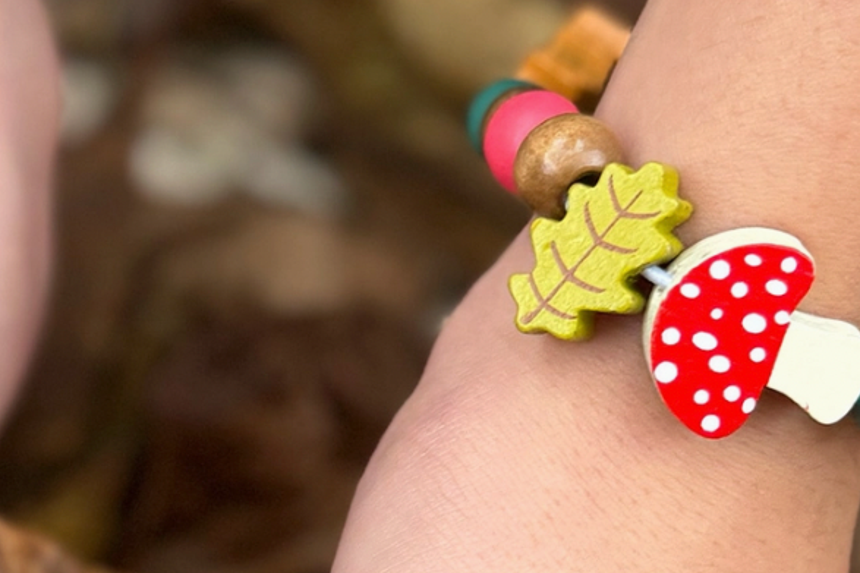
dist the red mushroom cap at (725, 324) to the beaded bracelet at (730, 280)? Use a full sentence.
A string stretched from the red mushroom cap at (725, 324) to the beaded bracelet at (730, 280) would measure 0.2 inches.
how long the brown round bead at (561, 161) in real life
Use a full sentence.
The actual length of the brown round bead at (561, 161) is close to 0.5 inches.
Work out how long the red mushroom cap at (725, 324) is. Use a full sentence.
End to end, the red mushroom cap at (725, 324) spans about 0.9 inches.
